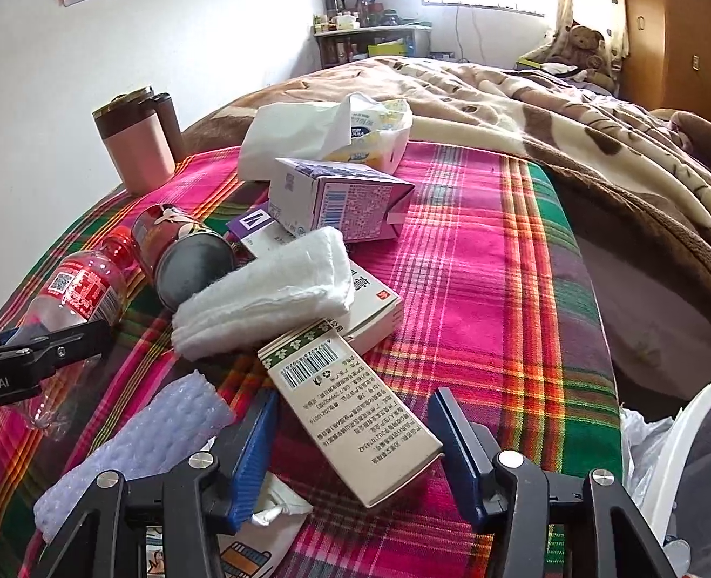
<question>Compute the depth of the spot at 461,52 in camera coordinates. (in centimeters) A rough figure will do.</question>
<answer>The spot at 461,52 sits 189 cm from the camera.</answer>
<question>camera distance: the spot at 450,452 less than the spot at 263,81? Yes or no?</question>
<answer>yes</answer>
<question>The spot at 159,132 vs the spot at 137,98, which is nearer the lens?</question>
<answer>Of the spot at 159,132 and the spot at 137,98, nearest the camera position is the spot at 137,98.</answer>
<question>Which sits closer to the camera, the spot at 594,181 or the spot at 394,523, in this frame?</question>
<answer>Looking at the spot at 594,181 and the spot at 394,523, what sits nearer the lens is the spot at 394,523.</answer>
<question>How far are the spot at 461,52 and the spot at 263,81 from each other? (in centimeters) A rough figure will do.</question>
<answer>In the real scene, the spot at 461,52 and the spot at 263,81 are separated by 142 cm, point to point.</answer>
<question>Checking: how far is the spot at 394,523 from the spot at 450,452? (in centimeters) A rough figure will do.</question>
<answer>The segment joining the spot at 394,523 and the spot at 450,452 has a length of 4 cm.</answer>
